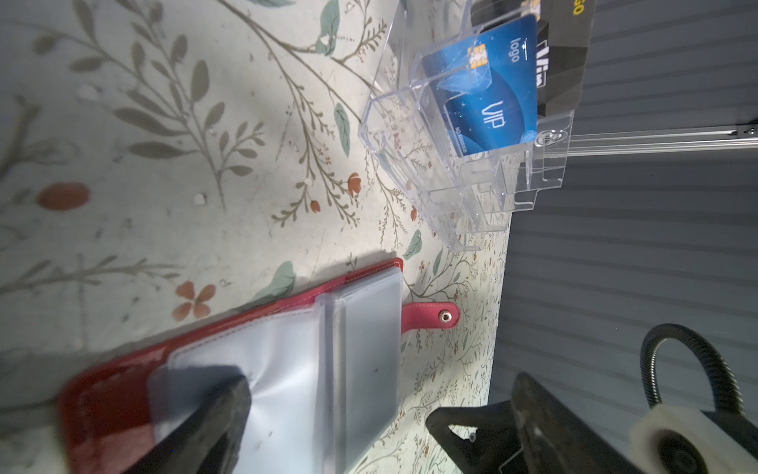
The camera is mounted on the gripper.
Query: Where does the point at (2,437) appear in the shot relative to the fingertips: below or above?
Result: In the shot, the point at (2,437) is below the fingertips.
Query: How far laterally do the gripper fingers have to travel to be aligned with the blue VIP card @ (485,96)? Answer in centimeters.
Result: 6.2 centimeters right, approximately.
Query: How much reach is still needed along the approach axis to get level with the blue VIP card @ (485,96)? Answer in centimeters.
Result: That'd be 11.0 centimeters.
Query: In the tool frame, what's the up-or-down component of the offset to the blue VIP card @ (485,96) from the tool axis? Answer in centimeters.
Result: Roughly 8.7 centimeters up.
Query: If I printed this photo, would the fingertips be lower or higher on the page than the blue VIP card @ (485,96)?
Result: In the photo, the fingertips appear lower than the blue VIP card @ (485,96).
